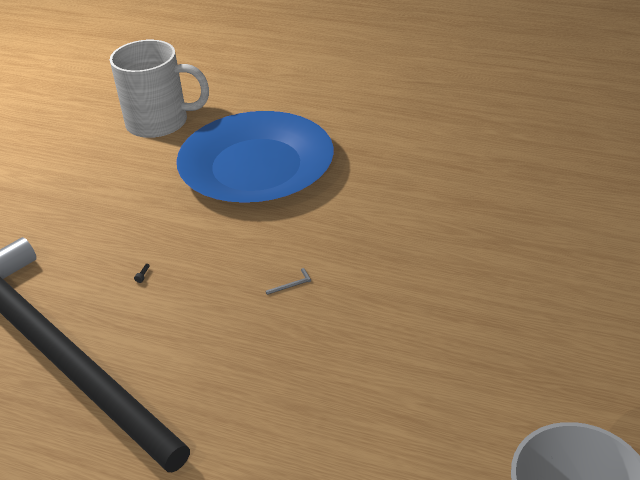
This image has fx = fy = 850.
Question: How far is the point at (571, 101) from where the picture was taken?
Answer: I'd estimate 1053 mm.

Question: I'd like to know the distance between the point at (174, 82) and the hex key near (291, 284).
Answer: The distance is about 333 mm.

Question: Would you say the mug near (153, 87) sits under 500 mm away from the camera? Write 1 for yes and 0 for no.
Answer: 0

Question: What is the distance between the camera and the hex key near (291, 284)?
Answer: 827 mm.

